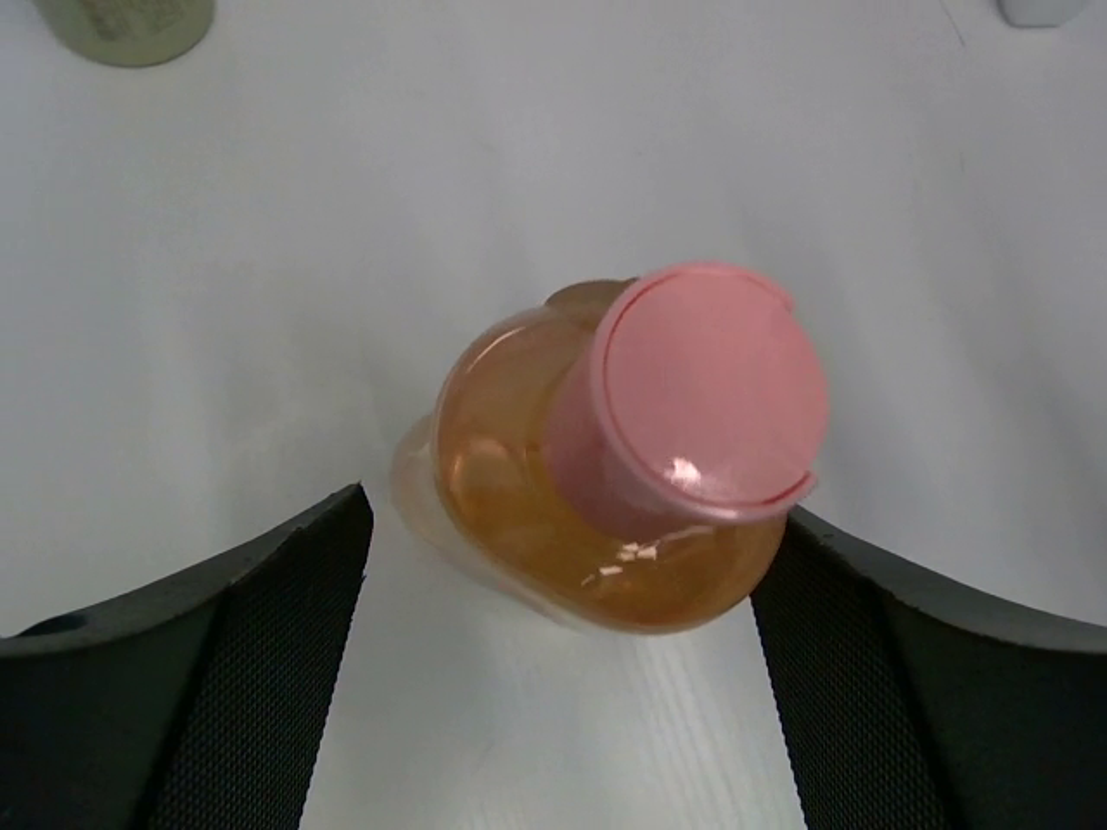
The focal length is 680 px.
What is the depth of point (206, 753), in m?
0.08
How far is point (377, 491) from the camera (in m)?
0.27
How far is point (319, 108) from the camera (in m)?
0.30
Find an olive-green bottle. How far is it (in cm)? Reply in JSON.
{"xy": [121, 33], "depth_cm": 27.1}
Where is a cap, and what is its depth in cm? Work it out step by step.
Position in the image: (685, 419)
Edges: (658, 272), (702, 522)
Size in pixels = √((702 − 658)² + (522 − 272)²) = 254 px
Physical size ≈ 3.2 cm
Depth = focal length × physical size / size in pixels = 680 × 3.2 / 254 = 8.6 cm
